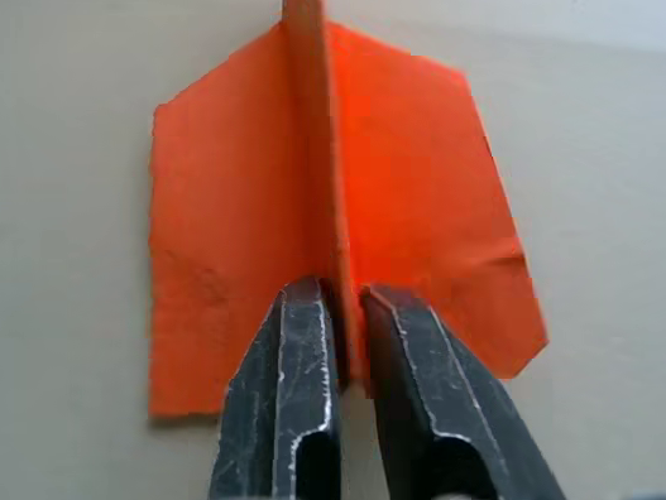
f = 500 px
what depth is the surface at column 178, row 349 at
A rough figure will do.
around 110 millimetres
What distance is there between the surface at column 178, row 349 and the surface at column 434, row 145? A rough figure will do.
around 87 millimetres
In terms of distance to the camera, which is greater: the surface at column 278, row 354 or the surface at column 207, row 341?
the surface at column 207, row 341
Guess how far the surface at column 434, row 145 is from the lens. A rough figure will do.
around 141 millimetres
The surface at column 151, row 392 or the surface at column 263, row 102: which one is farther away from the camera?
the surface at column 263, row 102
How far back from the lens is the surface at column 509, row 349? A rough figure will do.
around 118 millimetres
